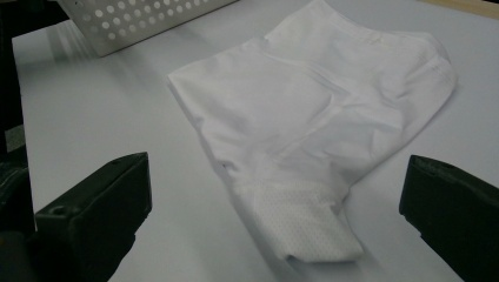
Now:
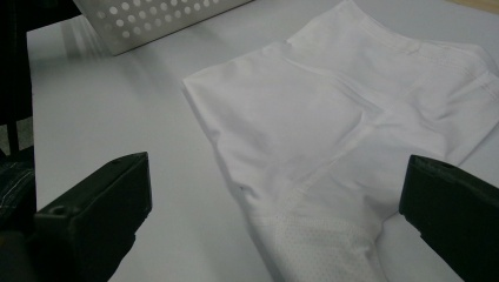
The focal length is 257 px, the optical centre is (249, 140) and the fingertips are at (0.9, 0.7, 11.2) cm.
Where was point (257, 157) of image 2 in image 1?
[238, 137]
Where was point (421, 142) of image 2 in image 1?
[383, 118]
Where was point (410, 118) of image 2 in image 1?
[373, 98]
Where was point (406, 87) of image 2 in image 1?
[370, 72]
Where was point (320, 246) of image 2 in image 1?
[293, 204]
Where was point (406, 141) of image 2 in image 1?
[370, 118]
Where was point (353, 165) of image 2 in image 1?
[323, 138]
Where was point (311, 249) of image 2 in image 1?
[285, 208]
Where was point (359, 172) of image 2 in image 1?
[327, 144]
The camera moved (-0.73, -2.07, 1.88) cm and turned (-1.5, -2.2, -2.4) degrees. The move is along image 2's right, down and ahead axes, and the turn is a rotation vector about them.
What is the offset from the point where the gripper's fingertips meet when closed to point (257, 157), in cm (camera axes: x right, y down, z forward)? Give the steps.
Same point in image 1: (238, 137)
Lens distortion: small
With the camera's turn undone = (238, 137) rotated by (1.5, 2.2, 2.4) degrees = (248, 130)
Shift in y = 130 - 157 = -27 px
Pixels from centre = 130 - 140 = -10 px
Depth = (focal length * move down - pixels from centre * move ahead) / shift = (257 * (-2.07) - (-10) * 1.88) / (-27) = (-531.99 - (-18.8)) / (-27) = -513.19 / (-27) = 19.0 cm
Right of the camera = (x - centre x) * depth / focal length = (257 - 249) * 19.0 / 257 = 0.6 cm
Down from the camera = (y - centre y) * depth / focal length = (157 - 140) * 19.0 / 257 = 1.3 cm
From the fingertips = (right, down, depth) - fingertips = (0.6, 1.3, 19.0) - (0.9, 0.7, 11.2) = (-0.3, 0.6, 7.8) cm
Is that point where the fingertips would close? no
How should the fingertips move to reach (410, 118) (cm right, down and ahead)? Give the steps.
Same point in image 1: (373, 98)
Lens distortion: small
With the camera's turn undone = (373, 98) rotated by (1.5, 2.2, 2.4) degrees = (388, 96)
Shift in x = 388 - 410 = -22 px
Pixels from centre = 388 - 249 = 139 px
Depth = (focal length * move right - pixels from centre * move ahead) / shift = (257 * (-0.73) - 139 * 1.88) / (-22) = (-187.61 - 261.32) / (-22) = -448.93 / (-22) = 20.4 cm
Right of the camera = (x - centre x) * depth / focal length = (410 - 249) * 20.4 / 257 = 12.8 cm
Down from the camera = (y - centre y) * depth / focal length = (118 - 140) * 20.4 / 257 = -1.7 cm
From the fingertips = (right, down, depth) - fingertips = (12.8, -1.7, 20.4) - (0.9, 0.7, 11.2) = (11.9, -2.4, 9.2) cm
Is that point where the fingertips would close? no
